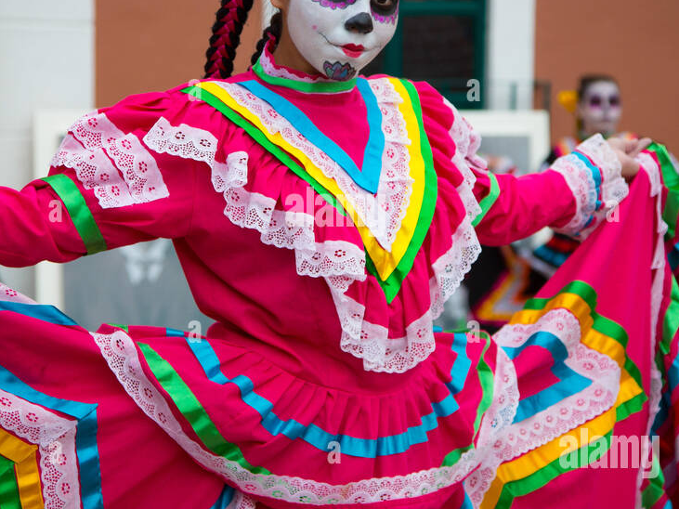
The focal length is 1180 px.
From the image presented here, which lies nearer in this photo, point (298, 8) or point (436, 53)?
point (298, 8)

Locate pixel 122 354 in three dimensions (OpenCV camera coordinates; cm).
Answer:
(-39, 18, 210)

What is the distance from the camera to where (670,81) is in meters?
6.17

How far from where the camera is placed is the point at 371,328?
6.82 feet

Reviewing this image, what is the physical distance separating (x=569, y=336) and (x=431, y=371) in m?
0.45

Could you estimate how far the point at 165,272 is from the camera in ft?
17.6

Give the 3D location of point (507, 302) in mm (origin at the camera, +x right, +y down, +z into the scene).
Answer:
(636, 181, 4451)

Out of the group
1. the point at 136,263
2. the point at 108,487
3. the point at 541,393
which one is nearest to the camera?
the point at 108,487

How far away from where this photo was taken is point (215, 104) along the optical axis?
2128mm

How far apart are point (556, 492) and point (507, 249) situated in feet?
7.24

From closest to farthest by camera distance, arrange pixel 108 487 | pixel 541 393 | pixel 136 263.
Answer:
pixel 108 487, pixel 541 393, pixel 136 263

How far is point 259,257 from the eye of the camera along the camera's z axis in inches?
82.4

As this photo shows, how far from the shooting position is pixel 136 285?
5340 mm

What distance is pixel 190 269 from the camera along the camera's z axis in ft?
7.15

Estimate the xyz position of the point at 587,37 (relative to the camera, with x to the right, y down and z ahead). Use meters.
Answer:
(1.28, -1.12, 6.06)

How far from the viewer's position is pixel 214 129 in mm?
2093

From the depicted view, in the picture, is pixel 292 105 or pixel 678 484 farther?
pixel 678 484

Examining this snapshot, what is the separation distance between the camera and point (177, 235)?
211 cm

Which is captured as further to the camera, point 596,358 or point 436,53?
point 436,53

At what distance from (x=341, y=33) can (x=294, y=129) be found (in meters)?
0.19

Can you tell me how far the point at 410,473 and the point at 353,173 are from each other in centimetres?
55

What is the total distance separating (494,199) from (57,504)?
1.05 meters

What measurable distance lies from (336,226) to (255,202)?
147 millimetres
